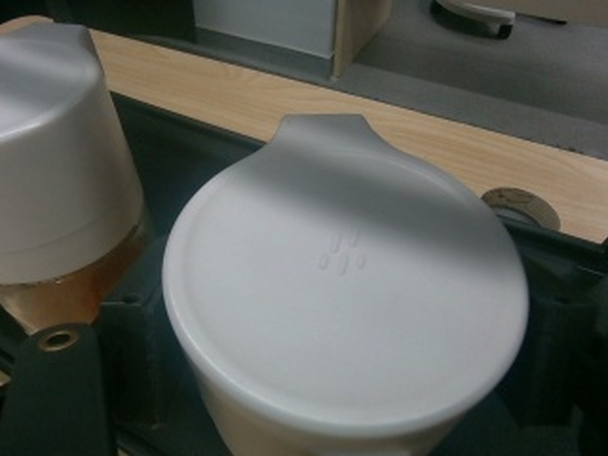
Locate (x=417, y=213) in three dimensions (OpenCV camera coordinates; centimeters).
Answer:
(2.1, -0.3, 7.6)

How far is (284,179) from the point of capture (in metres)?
0.082

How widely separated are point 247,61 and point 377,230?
1700 mm

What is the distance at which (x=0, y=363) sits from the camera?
212mm

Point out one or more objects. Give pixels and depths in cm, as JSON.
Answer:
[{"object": "white-lidded spice jar", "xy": [346, 285], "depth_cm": 6.5}]

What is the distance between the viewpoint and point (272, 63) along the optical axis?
162.2 centimetres

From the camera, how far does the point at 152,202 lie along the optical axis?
0.916 feet

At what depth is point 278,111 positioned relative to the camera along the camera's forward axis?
378mm

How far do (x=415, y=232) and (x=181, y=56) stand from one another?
17.57 inches

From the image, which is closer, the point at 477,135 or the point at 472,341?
the point at 472,341

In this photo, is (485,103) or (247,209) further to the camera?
(485,103)

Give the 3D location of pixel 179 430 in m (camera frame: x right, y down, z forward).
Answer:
(-0.058, 0.094, 0.188)

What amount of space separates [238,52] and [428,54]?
2.633 ft

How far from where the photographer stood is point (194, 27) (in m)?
1.691

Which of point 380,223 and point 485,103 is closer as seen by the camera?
point 380,223

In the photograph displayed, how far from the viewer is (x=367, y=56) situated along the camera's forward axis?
1756 millimetres

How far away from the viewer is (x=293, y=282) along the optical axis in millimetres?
65
